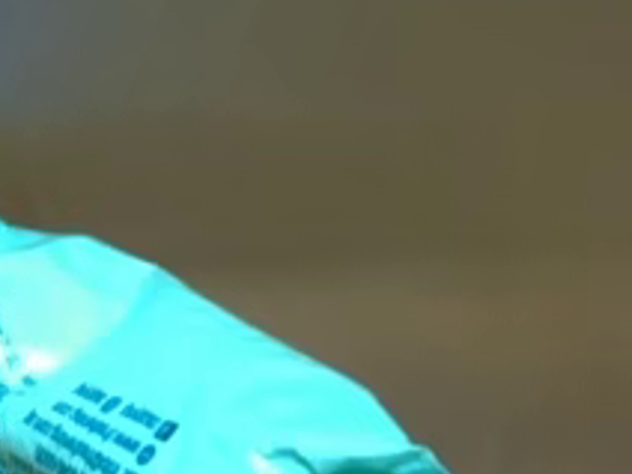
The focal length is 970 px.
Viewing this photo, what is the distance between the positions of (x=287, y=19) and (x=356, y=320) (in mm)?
176

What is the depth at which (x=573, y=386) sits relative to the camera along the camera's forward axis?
539 mm

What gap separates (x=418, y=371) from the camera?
536 millimetres

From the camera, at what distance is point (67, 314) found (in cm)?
10.0

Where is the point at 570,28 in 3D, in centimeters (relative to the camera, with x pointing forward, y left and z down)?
(50.6, -12.6, -10.5)

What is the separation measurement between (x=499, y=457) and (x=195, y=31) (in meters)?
0.264

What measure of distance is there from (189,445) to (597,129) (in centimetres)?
51.8

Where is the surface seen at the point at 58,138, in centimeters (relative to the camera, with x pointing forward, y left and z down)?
(51.1, 14.0, -5.3)

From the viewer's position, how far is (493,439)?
512 mm

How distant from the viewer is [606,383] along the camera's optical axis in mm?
543

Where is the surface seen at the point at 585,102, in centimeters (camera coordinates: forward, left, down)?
(54.9, -14.5, -7.3)

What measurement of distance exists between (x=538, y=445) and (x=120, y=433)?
45.6 cm

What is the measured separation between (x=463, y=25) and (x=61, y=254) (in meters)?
0.416

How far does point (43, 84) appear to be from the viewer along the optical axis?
0.482 metres

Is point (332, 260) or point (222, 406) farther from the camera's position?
point (332, 260)

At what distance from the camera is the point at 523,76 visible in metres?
0.527

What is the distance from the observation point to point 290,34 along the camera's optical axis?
482 millimetres

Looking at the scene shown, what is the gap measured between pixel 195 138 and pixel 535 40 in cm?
18.3

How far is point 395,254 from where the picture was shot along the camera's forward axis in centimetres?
58.9
